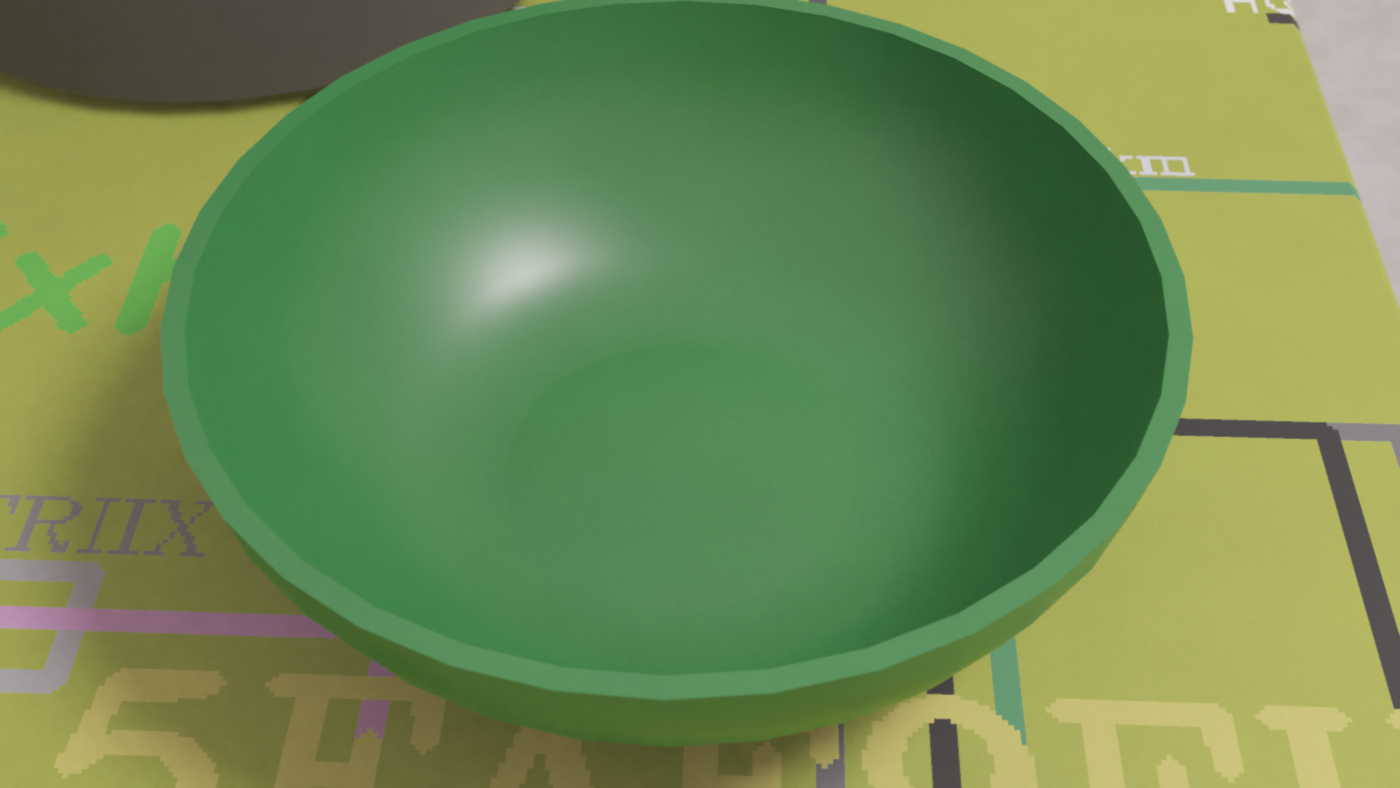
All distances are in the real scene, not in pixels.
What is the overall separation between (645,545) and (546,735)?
3.1 cm

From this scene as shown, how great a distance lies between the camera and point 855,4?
1.118 ft

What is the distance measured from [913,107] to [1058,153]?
0.03m

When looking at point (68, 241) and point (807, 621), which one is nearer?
point (807, 621)

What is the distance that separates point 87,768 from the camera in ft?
0.72

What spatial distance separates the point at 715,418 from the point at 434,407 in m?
0.04

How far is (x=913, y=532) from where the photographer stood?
24.1 centimetres

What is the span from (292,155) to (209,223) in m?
0.02

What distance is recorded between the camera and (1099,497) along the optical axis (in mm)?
212

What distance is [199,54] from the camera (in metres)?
0.30

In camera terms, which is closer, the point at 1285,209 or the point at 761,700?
the point at 761,700

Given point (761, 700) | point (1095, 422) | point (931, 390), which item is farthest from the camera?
point (931, 390)

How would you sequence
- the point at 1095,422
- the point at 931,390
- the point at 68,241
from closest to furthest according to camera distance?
the point at 1095,422, the point at 931,390, the point at 68,241

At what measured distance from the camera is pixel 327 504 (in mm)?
230

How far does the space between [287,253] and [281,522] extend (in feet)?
0.15

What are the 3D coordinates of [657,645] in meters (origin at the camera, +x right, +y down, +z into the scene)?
(-0.006, 0.034, 0.227)

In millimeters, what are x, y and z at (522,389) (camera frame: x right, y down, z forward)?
(-27, -1, 261)

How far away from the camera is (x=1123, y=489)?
19.6cm

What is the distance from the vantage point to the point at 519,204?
27.1cm

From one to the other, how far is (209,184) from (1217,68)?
18.9cm

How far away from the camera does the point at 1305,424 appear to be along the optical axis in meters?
0.26

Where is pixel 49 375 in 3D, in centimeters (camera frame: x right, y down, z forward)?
(-10.3, -0.3, 26.9)
